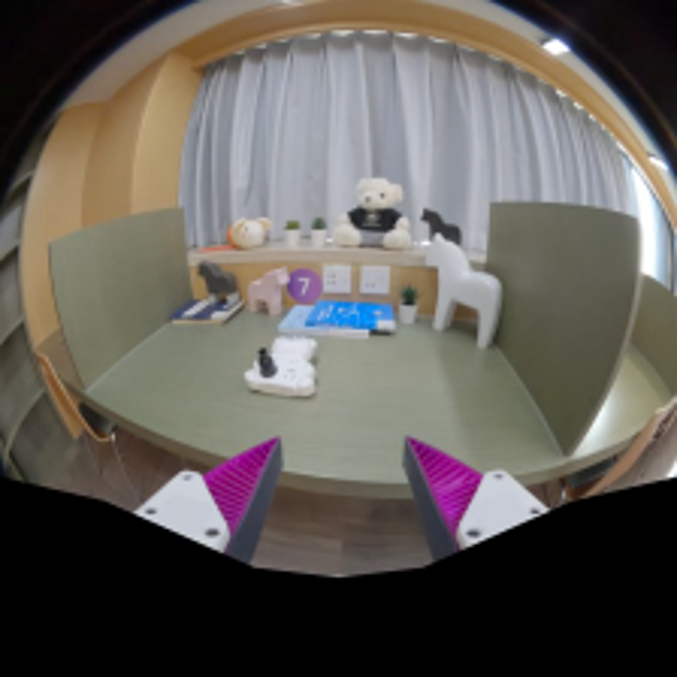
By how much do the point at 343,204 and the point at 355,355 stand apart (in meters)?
0.795

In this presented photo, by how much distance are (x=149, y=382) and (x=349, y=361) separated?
469mm

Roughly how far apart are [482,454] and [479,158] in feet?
4.066

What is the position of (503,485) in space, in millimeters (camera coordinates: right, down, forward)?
(68, 61, 80)

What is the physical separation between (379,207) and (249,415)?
2.285 feet

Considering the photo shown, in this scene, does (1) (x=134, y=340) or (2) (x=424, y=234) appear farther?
(2) (x=424, y=234)

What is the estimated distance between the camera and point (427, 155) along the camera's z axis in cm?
90.9

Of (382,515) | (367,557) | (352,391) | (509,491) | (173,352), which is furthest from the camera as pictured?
(382,515)

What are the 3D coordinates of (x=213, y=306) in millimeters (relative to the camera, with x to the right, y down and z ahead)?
(-423, -104, 815)

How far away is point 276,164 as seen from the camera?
3.326ft

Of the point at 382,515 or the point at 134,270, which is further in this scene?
the point at 382,515

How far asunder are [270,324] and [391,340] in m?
0.348

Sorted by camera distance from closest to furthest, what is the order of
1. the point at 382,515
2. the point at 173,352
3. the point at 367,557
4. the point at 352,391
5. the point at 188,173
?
the point at 352,391 < the point at 173,352 < the point at 367,557 < the point at 382,515 < the point at 188,173

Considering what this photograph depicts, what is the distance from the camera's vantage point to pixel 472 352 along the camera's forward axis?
61.1 centimetres

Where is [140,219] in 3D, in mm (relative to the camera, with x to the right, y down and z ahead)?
(-603, -360, 563)

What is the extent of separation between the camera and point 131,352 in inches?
23.66

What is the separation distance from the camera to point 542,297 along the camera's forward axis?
407 millimetres

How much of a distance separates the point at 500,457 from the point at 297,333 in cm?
55.9

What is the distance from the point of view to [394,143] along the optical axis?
0.986 meters

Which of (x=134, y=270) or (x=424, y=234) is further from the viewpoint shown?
(x=424, y=234)

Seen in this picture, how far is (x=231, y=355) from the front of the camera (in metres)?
0.602

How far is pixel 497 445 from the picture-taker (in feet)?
1.110

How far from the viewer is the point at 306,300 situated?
2.799ft
